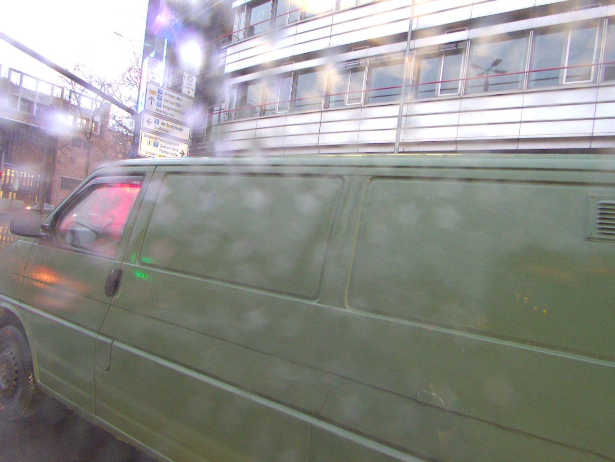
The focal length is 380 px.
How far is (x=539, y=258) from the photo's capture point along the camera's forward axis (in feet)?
3.74

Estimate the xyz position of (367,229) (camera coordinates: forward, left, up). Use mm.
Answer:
(1375, -213, 5)

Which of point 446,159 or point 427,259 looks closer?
point 427,259

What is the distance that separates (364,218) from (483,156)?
0.48m

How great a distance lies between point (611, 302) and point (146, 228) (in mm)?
2000

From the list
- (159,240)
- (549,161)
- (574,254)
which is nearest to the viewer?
(574,254)

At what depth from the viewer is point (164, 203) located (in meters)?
2.07

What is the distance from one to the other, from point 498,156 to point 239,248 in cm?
112

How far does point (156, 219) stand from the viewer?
80.4 inches

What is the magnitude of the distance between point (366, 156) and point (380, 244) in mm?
514

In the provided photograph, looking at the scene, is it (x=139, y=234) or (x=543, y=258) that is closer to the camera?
(x=543, y=258)

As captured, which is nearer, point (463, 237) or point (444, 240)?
point (444, 240)

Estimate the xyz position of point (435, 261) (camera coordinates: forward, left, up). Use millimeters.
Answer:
(1224, -407, -96)

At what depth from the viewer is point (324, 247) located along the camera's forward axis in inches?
55.5

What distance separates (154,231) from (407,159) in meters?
1.35

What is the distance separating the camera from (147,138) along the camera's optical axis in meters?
15.2

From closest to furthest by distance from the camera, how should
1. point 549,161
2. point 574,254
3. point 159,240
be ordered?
1. point 574,254
2. point 549,161
3. point 159,240

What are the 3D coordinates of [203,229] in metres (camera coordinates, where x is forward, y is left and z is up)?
(1.82, 0.51, 0.01)

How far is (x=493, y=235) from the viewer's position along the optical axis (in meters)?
1.19

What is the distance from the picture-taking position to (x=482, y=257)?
1.19 metres

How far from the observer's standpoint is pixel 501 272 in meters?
1.16

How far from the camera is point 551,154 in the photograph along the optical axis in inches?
52.0

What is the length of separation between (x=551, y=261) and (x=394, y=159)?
2.11 feet
